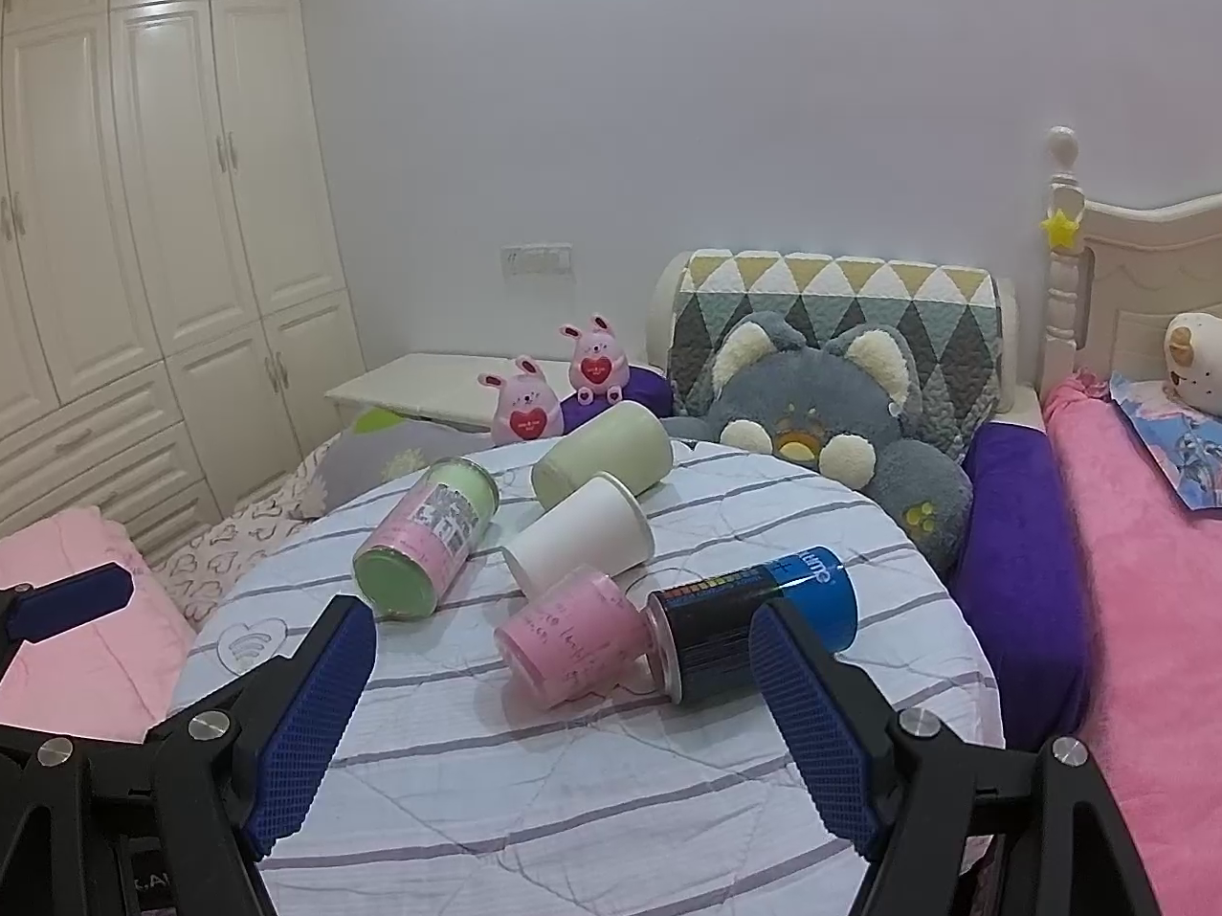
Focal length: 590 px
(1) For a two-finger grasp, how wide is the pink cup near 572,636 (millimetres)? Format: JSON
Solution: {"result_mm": 72}
